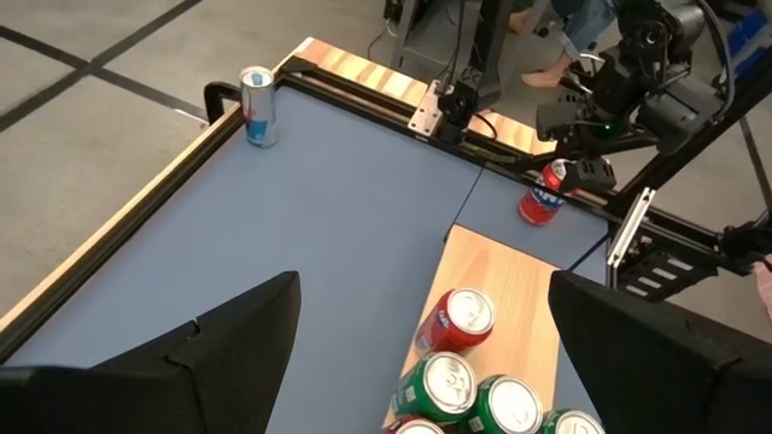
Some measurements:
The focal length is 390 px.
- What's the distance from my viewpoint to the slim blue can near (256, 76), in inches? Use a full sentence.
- The slim blue can near (256, 76) is at a depth of 24.8 inches.
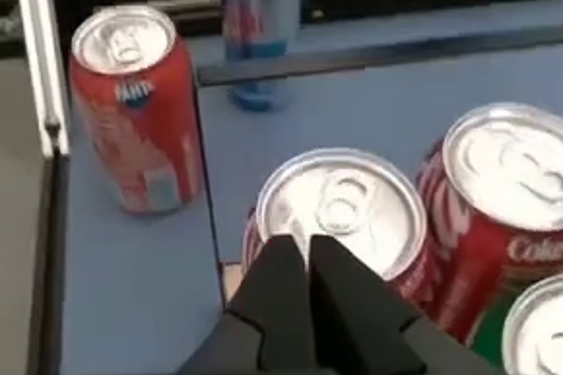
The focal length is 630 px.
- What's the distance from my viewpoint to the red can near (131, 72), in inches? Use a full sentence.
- The red can near (131, 72) is at a depth of 12.5 inches.
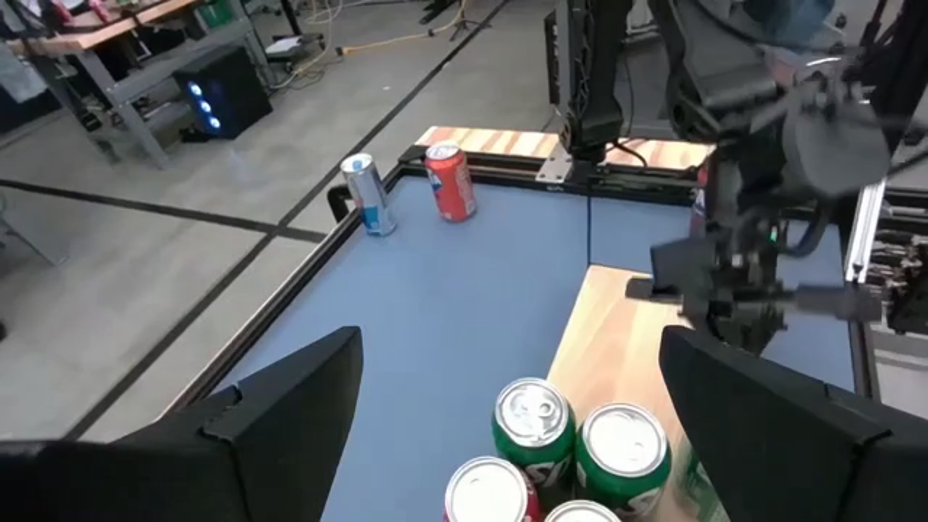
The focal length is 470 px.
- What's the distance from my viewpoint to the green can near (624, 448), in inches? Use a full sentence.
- The green can near (624, 448) is at a depth of 12.4 inches.
